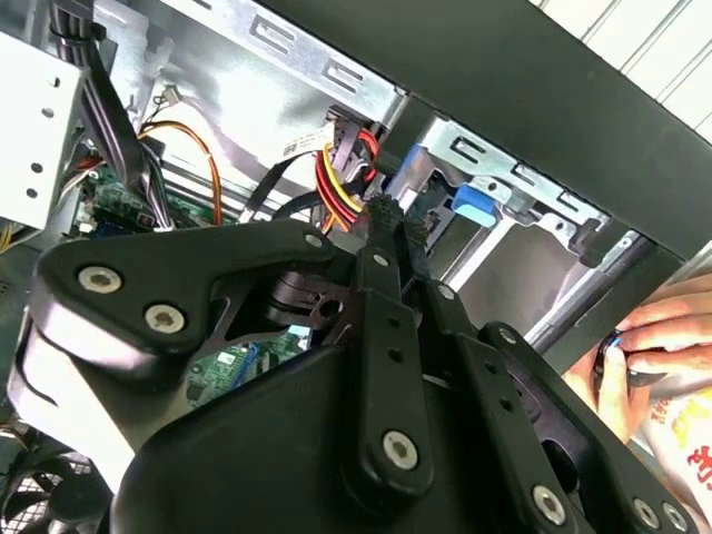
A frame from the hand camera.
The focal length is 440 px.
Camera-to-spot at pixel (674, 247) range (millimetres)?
The depth is 166 millimetres.
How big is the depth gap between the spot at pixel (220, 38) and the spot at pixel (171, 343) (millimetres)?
Looks like 201 millimetres.
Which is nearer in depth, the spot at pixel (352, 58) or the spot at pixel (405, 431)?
Pretty sure it's the spot at pixel (405, 431).
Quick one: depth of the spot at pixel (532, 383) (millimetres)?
The depth is 106 millimetres.
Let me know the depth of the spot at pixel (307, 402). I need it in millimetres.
Its depth is about 73 millimetres.
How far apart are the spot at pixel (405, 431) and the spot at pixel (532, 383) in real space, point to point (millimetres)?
I'd say 53 millimetres.
